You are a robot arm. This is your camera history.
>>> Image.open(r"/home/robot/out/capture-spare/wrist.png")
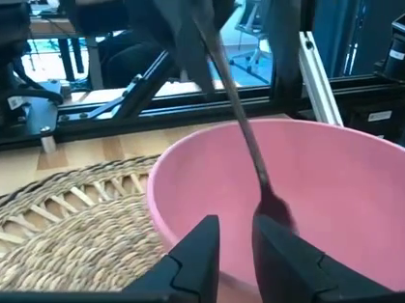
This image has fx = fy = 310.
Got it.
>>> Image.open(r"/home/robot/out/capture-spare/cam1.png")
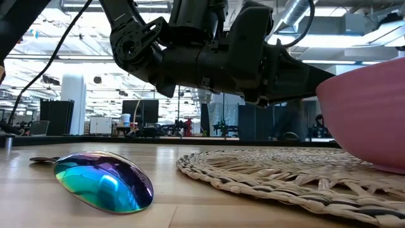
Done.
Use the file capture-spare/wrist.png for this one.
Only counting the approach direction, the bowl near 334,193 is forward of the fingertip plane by 8.9 cm.
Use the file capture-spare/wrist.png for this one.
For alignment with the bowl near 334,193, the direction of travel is right.
